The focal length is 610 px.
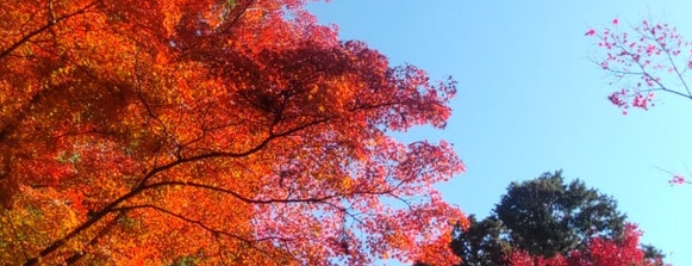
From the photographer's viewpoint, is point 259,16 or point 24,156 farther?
point 259,16

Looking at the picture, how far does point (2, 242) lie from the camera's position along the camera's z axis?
27.6 ft

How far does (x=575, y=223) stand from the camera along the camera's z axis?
35.4 meters

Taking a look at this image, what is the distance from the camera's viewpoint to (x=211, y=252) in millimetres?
9199

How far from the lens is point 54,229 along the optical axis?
25.7 ft

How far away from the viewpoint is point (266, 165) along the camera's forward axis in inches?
314

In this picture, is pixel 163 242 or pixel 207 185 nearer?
pixel 207 185

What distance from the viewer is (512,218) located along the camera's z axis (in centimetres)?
3560

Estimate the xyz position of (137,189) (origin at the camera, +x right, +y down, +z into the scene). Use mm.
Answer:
(-2553, 685, 7535)

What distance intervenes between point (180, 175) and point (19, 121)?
1.91 metres

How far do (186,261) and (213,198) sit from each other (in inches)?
428

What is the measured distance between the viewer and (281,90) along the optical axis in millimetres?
7070

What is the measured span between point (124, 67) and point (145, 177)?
4.91 ft

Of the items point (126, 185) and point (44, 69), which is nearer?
point (44, 69)

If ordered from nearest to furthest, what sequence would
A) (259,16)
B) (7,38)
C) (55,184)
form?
1. (7,38)
2. (55,184)
3. (259,16)

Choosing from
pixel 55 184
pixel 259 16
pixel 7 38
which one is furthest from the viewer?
pixel 259 16

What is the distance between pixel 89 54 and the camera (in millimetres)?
6506

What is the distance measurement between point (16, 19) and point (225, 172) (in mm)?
2941

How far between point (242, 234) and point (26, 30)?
13.2ft

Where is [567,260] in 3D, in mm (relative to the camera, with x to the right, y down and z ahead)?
(9358, 5383, 25901)

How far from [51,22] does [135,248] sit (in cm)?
440

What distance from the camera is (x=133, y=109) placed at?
6867mm

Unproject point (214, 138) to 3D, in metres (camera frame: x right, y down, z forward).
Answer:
(-1.59, 0.07, 7.46)
